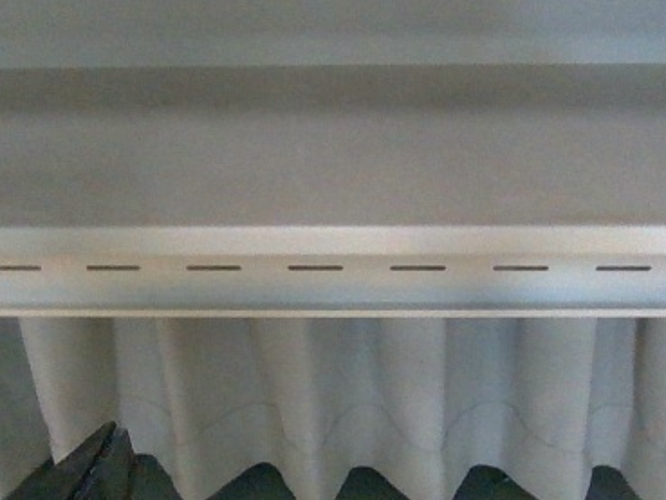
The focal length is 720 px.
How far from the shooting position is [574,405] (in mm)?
739

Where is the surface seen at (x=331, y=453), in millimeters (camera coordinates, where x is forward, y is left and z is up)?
(806, 2, -230)

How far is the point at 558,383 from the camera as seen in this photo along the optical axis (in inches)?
29.41

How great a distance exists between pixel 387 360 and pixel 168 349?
8.85 inches

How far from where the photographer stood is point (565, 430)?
763mm

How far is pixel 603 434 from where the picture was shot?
80.5cm

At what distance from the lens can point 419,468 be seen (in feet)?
2.599

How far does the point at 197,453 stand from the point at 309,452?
0.129 m

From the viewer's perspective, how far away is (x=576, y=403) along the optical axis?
2.422 feet

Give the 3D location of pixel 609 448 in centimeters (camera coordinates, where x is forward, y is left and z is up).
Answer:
(81.0, -31.4, -22.6)

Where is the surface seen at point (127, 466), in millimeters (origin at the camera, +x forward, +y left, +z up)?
(99, 29, -30)

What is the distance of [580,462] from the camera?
78.3 cm

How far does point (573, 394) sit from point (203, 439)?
0.409 m

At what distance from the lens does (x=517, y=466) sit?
2.646 feet

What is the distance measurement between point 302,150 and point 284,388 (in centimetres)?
34.7

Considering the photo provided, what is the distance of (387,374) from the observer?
75.9 cm
